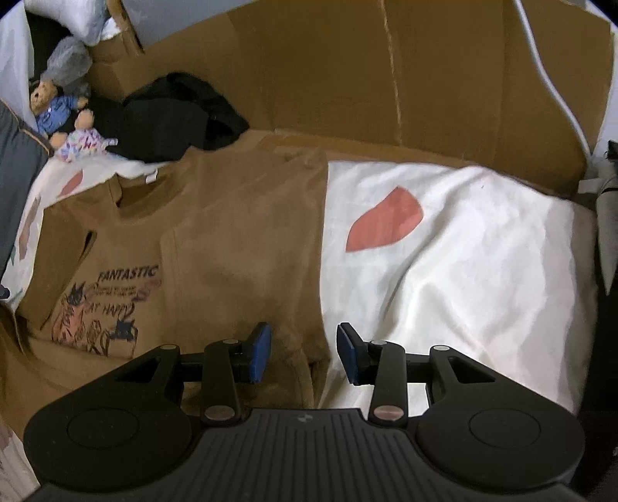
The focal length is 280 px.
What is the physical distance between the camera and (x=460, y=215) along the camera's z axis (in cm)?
21.3

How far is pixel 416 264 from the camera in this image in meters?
0.201

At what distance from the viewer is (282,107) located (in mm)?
382

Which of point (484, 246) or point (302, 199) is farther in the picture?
point (302, 199)

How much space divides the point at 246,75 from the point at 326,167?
8.95 inches

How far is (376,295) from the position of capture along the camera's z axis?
21.2cm

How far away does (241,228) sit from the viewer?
0.268m

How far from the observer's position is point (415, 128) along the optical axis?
296 mm

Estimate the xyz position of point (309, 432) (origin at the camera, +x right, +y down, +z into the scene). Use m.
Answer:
(0.001, 0.035, 0.051)

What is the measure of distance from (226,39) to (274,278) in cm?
37.3

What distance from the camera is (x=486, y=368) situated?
0.071m

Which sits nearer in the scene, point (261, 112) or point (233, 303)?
point (233, 303)

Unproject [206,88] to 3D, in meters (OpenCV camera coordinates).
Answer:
(-0.173, -0.302, 0.415)

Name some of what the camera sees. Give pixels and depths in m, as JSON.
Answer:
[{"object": "white sheet", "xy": [444, 270], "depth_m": 0.201}, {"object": "brown T-shirt", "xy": [239, 247], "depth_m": 0.256}, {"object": "cardboard", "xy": [386, 77], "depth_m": 0.260}, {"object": "black garment", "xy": [174, 112], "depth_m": 0.405}]

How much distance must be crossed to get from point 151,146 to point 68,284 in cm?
26.0

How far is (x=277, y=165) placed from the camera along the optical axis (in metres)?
0.319

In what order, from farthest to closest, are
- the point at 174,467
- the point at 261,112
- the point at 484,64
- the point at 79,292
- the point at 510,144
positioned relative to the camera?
the point at 261,112
the point at 79,292
the point at 510,144
the point at 484,64
the point at 174,467

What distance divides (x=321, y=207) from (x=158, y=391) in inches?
8.72
